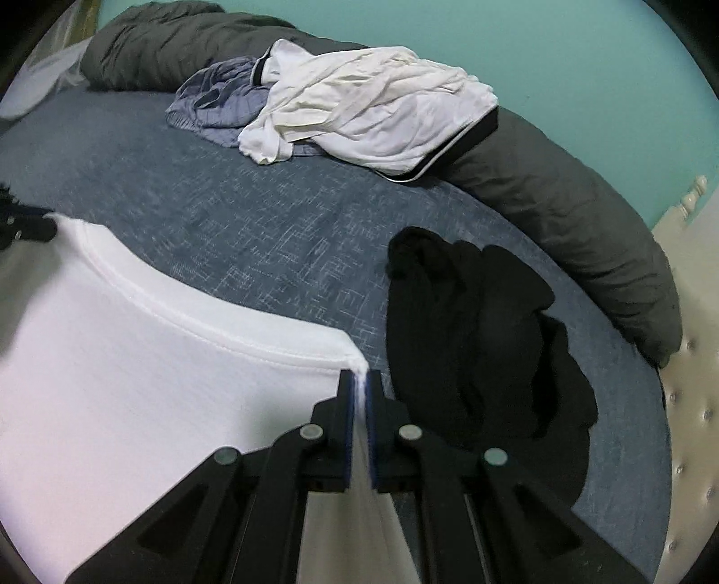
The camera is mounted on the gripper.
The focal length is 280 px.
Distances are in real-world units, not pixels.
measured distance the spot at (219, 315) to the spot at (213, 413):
6 cm
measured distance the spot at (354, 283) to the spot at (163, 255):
15 cm
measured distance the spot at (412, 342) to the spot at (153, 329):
18 cm
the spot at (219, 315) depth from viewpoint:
15 cm
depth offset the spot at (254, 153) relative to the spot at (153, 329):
12 cm
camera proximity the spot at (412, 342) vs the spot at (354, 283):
The spot at (412, 342)
